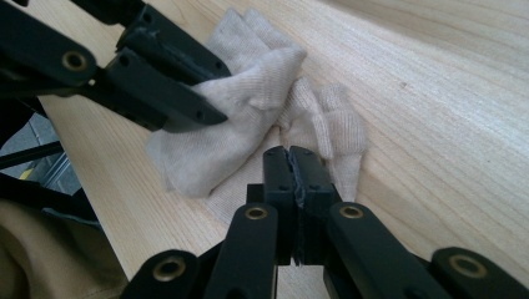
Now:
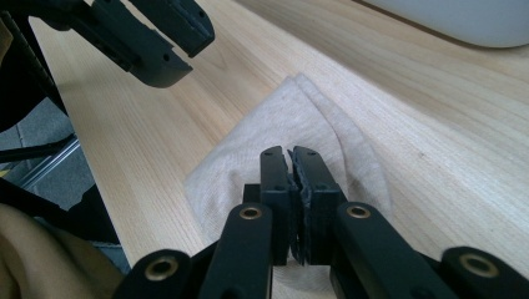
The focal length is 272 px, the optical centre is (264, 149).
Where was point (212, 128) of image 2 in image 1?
hidden
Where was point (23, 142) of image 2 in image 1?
[39, 140]
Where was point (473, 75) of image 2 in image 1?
out of view
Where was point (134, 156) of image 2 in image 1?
[104, 133]
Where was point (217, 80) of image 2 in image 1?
hidden
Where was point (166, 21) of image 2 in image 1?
moved
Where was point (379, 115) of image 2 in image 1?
[354, 46]
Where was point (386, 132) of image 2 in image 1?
[362, 65]
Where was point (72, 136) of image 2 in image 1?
hidden
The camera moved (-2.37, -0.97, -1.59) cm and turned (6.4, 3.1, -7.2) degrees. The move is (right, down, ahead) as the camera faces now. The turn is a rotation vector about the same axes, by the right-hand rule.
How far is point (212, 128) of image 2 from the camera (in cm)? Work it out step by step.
Same point in image 1: hidden, so can't triangulate
Depth by eye ≈ 18.0 cm
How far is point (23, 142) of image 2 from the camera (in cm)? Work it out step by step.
Same point in image 1: (39, 140)
Lens distortion: small
With the camera's turn undone = (39, 140) rotated by (-6.4, -3.1, 7.2) degrees = (15, 140)
Disparity in x = 15 - 23 = -8 px, too small to triangulate
Depth by eye ≈ 142.5 cm
